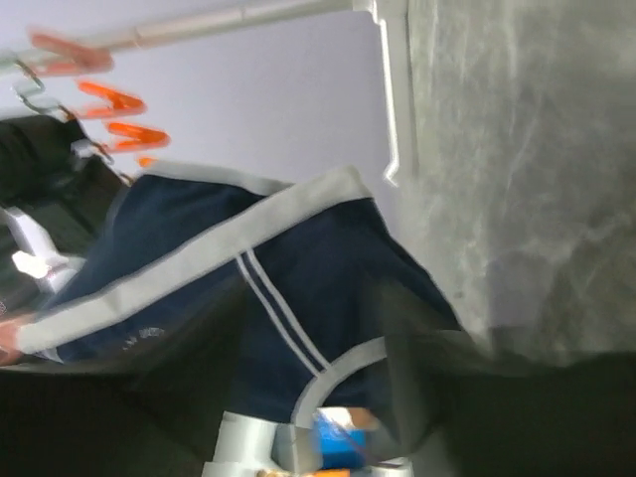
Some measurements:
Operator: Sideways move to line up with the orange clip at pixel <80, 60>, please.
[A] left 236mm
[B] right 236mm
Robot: [A] left 236mm
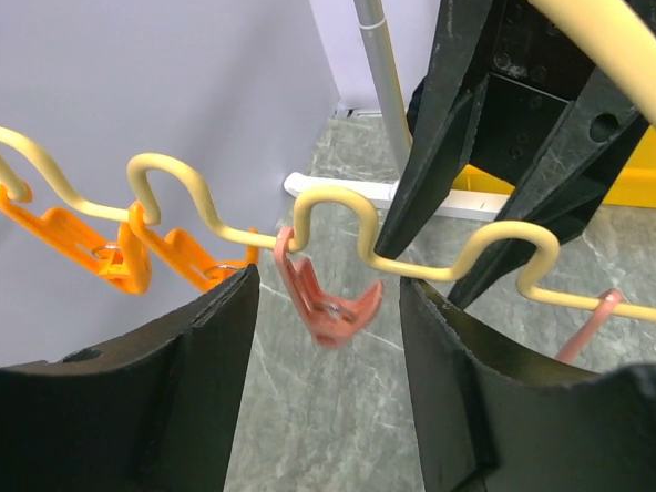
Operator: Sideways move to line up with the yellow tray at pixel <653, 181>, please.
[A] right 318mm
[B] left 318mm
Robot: [A] right 318mm
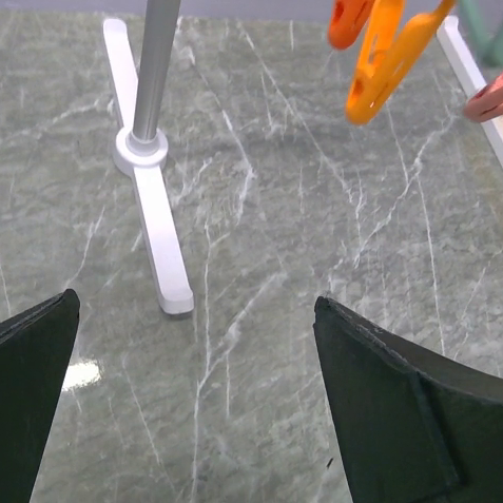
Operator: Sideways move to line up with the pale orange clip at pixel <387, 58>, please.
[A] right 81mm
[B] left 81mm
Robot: [A] right 81mm
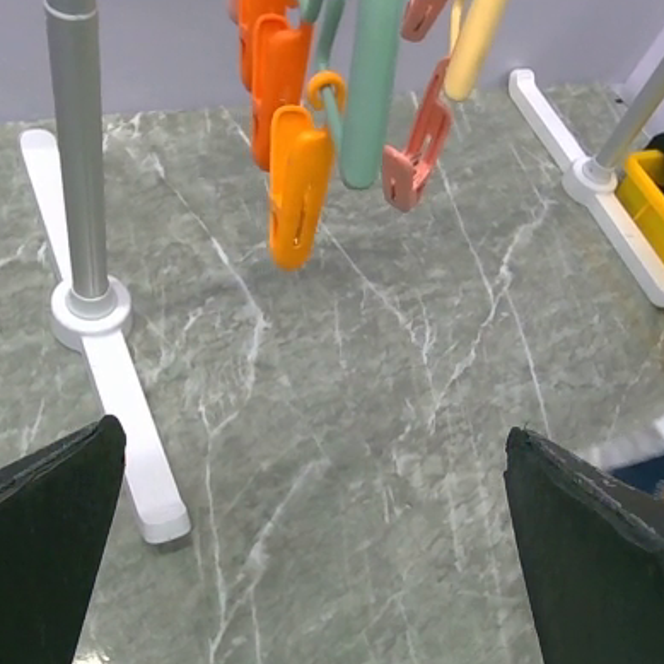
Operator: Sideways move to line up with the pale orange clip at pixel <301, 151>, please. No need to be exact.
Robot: left 8mm
